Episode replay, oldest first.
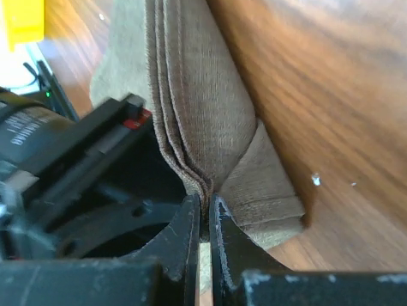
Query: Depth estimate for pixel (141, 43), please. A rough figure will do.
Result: approximately 27 cm
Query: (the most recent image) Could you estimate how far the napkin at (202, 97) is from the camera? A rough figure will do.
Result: approximately 17 cm
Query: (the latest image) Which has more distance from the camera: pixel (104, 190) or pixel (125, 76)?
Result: pixel (125, 76)
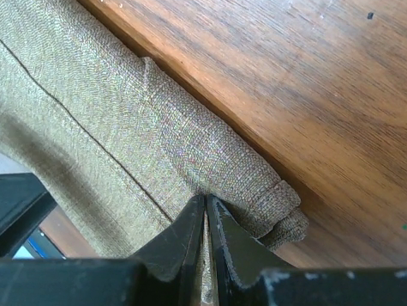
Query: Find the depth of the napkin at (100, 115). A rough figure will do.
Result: approximately 17 cm
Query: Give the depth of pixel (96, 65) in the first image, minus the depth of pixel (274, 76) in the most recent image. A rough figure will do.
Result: 29 cm
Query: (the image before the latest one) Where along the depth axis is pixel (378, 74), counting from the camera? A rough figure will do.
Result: approximately 13 cm
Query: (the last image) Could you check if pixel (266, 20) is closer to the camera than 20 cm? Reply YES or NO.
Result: YES
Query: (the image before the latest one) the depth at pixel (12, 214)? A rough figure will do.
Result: approximately 13 cm
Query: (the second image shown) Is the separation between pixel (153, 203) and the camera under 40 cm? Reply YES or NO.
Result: YES
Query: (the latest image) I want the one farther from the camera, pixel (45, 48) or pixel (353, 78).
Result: pixel (45, 48)
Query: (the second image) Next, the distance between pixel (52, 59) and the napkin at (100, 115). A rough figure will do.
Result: approximately 4 cm
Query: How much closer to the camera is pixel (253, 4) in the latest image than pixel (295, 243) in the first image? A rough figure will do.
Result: 10 cm
